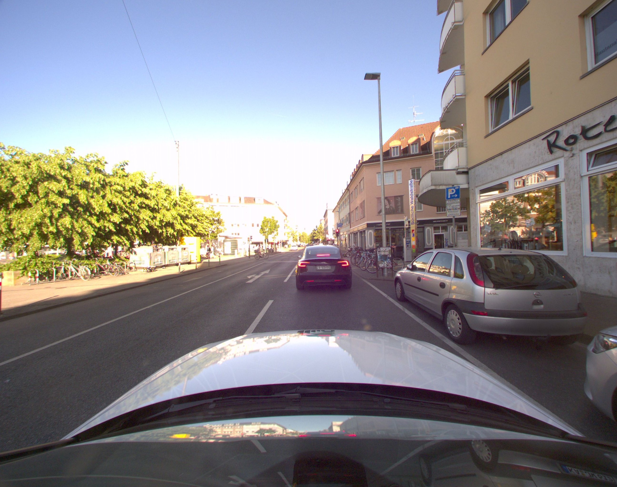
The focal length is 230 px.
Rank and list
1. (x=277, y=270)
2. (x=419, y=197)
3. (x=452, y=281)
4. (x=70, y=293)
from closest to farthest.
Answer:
(x=452, y=281), (x=70, y=293), (x=419, y=197), (x=277, y=270)

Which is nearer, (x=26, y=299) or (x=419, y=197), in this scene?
(x=26, y=299)

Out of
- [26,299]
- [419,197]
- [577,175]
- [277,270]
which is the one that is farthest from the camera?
[277,270]

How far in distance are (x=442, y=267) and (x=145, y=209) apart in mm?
18609

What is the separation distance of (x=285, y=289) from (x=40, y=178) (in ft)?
43.3

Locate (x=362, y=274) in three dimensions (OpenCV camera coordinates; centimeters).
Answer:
(232, 149, 1084)

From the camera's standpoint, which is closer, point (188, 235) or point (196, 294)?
point (196, 294)

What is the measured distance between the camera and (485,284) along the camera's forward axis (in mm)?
3178

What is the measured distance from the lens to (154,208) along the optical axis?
17.1m

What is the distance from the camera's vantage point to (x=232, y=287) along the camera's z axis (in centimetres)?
847

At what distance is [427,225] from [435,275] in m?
24.6

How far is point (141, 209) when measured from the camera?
52.2 ft

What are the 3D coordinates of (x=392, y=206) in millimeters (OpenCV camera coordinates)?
(9476, -4235, 27431)

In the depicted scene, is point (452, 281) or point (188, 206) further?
point (188, 206)

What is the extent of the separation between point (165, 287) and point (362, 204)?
25.6 metres

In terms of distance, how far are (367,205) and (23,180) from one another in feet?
87.7

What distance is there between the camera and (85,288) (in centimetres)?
953

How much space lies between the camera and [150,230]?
56.2ft

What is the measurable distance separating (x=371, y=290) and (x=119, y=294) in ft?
29.3

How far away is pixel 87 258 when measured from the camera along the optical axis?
1395 centimetres

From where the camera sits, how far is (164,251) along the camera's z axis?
16.8 meters

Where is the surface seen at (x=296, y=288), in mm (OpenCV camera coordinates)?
(-531, 1508, 7578)

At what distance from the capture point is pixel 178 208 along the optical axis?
19.5 metres
